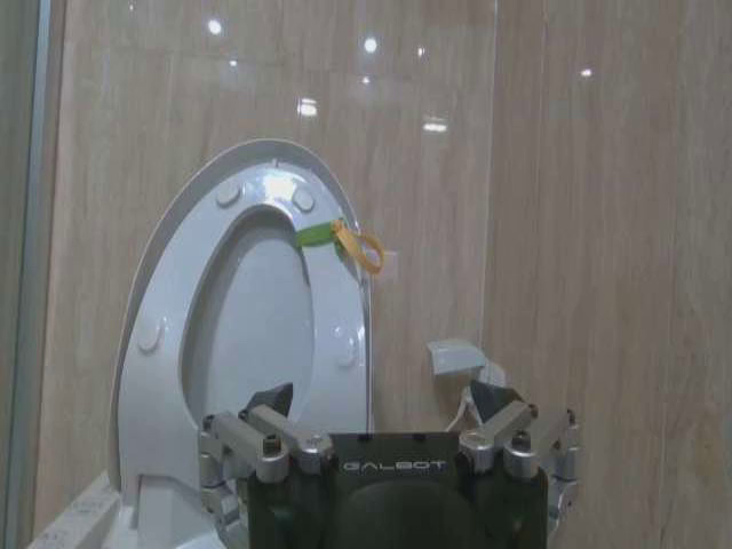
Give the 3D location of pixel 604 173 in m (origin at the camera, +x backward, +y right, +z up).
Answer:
(-0.498, 0.322, 0.105)

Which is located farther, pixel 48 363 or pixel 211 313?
pixel 48 363

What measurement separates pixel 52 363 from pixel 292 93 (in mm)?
778

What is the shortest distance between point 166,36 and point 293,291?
0.668 m

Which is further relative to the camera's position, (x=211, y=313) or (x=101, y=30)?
(x=101, y=30)

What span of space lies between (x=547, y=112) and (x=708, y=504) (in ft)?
1.638

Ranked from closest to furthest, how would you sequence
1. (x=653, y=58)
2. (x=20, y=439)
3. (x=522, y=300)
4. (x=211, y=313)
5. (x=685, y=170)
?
(x=685, y=170) < (x=653, y=58) < (x=211, y=313) < (x=522, y=300) < (x=20, y=439)

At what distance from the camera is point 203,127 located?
92.9 cm

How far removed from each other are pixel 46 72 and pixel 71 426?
0.651 metres

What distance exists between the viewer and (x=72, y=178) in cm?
91.5

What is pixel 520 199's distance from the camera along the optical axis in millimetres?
756

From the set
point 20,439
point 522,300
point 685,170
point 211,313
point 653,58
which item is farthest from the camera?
point 20,439

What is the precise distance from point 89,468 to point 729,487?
1.168 metres

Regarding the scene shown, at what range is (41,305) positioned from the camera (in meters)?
0.897

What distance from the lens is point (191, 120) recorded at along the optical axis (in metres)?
0.927

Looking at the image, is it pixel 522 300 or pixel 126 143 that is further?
pixel 126 143

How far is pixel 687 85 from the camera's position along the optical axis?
37.4 cm

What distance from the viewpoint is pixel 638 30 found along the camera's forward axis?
0.445m

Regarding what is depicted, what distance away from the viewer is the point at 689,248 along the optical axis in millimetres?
364

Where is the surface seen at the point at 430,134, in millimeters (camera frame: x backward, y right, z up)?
(-946, 159, 274)

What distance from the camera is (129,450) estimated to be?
0.547m

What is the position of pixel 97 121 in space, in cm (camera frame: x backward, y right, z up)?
(-92.1, -68.5, 29.1)

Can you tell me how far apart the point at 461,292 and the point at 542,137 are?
0.366 meters
